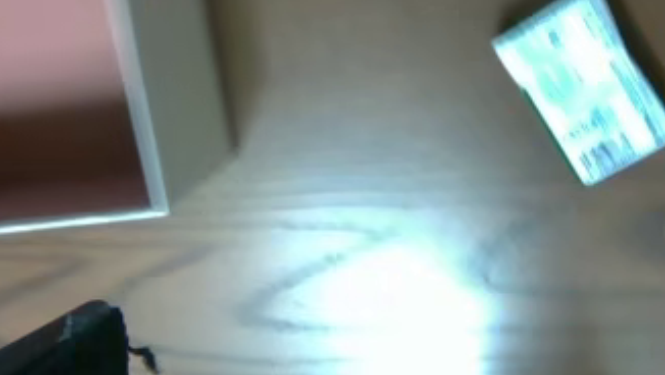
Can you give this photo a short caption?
Boxes on a wooden surface
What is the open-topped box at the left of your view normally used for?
It is normally used for holding or storing things.
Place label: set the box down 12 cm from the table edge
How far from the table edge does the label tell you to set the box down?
The label says to set it down 12 cm from the table edge.
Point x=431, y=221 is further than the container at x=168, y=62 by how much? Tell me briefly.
Around 6.3 cm deeper.
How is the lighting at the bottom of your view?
Very bright, with overexposed glare
